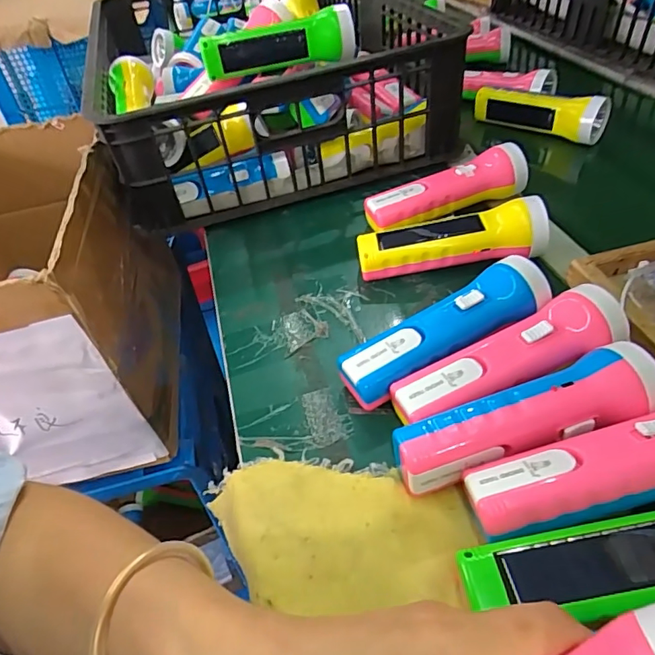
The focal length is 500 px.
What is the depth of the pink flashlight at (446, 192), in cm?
50.4
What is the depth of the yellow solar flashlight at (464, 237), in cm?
44.7
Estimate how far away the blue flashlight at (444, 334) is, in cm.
36.8
